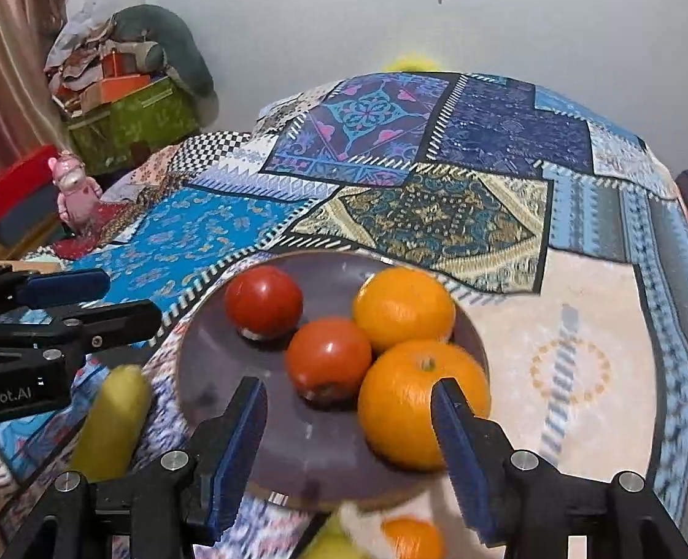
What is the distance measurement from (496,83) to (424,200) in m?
0.32

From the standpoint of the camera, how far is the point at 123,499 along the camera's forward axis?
0.194 ft

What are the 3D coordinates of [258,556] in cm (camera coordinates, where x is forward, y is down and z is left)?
(14.9, 13.7, 4.3)

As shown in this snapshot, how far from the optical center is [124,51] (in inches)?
46.22

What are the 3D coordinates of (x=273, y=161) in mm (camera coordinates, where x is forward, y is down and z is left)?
(499, -162, 96)

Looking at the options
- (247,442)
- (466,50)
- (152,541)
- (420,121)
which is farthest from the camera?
(466,50)

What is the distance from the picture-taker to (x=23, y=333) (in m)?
0.10

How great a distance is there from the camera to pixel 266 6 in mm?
1155

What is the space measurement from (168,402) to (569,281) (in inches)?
12.51

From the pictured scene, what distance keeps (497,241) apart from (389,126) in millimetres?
235

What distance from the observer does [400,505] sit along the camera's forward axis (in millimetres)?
170

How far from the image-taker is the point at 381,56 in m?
1.19

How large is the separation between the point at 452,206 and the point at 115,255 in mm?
365

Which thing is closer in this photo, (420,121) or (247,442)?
(247,442)

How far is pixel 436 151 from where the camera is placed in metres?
0.44

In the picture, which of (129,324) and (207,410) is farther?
(207,410)

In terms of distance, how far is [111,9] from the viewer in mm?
1206
